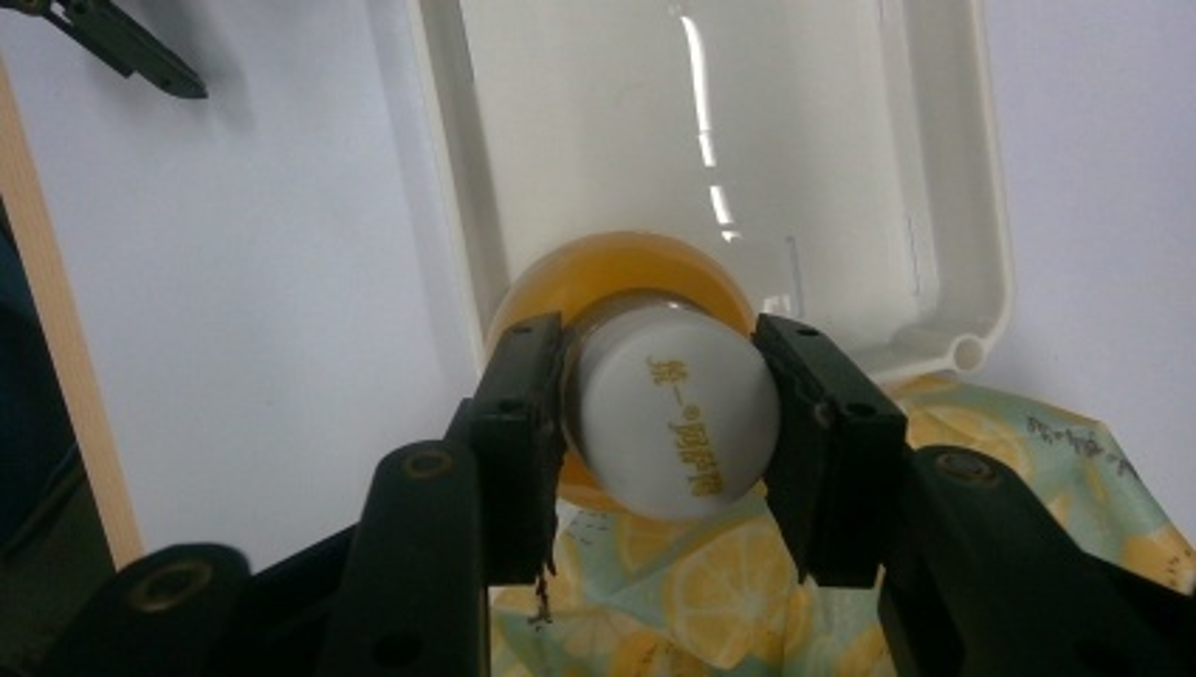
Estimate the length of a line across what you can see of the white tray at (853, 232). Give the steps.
Physical span ≈ 20.7 cm
Edges: (444, 190), (999, 190)
Span in the image = 999 - 444 = 555 px
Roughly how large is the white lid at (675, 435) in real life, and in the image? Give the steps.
Physical span ≈ 3.0 cm
Edges: (675, 308), (675, 517)
Span in the image = 517 - 308 = 209 px
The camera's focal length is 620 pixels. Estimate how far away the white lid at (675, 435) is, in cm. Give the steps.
Distance = focal length · physical span / span in the image = 620 · 3.0 / 209 = 8.9 cm
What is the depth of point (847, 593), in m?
0.256
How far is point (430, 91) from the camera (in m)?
0.209
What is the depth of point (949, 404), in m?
0.215
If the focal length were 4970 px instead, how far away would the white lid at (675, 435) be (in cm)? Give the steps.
Distance = focal length · physical span / span in the image = 4970 · 3.0 / 209 = 71.3 cm
